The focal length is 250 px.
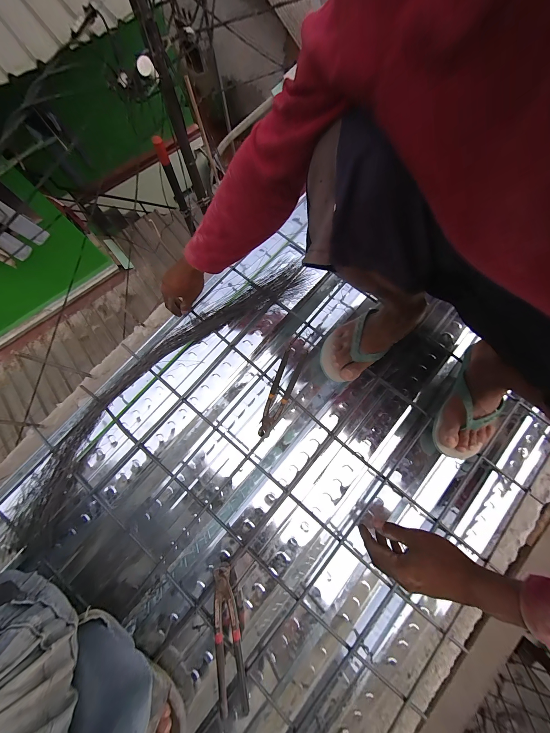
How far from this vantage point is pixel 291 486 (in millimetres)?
525

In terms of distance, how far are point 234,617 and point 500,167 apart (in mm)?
670

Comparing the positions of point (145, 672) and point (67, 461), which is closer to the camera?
point (145, 672)

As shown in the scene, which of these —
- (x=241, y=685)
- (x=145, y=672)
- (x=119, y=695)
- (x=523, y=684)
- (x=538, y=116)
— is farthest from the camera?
(x=523, y=684)

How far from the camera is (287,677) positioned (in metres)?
0.46

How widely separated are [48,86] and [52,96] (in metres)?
0.06

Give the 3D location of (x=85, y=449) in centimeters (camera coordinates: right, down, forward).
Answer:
(-41.0, 17.8, 54.2)

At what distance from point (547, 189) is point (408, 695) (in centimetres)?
73.8

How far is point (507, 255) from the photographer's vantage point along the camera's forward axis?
192mm

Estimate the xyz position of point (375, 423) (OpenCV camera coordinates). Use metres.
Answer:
(0.220, 0.124, 0.557)

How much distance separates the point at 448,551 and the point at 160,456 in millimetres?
525

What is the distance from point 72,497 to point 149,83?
2450 millimetres

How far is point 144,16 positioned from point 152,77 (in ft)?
1.27

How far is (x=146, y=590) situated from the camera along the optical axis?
0.52 meters

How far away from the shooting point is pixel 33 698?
0.27m

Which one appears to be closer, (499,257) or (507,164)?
(507,164)

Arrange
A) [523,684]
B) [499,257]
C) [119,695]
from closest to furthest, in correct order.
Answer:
[499,257] → [119,695] → [523,684]

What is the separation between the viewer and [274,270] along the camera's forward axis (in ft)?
2.08

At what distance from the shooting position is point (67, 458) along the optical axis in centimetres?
53.6

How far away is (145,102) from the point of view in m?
1.78

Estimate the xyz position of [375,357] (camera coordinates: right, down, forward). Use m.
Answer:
(0.211, -0.021, 0.536)

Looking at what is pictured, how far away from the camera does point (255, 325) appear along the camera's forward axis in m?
0.60

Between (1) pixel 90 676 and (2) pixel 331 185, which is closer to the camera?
(2) pixel 331 185
